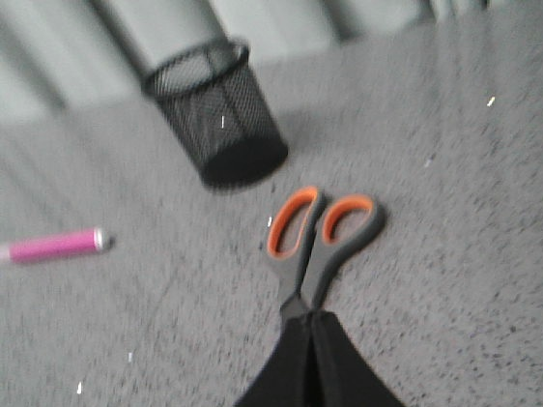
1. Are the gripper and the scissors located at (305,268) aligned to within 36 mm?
No.
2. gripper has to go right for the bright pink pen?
No.
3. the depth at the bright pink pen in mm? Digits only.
383
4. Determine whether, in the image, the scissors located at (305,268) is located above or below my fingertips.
Above.
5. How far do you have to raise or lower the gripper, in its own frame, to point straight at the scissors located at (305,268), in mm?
56 down
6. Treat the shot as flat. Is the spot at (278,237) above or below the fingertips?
Above.
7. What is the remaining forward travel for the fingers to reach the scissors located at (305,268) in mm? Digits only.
160
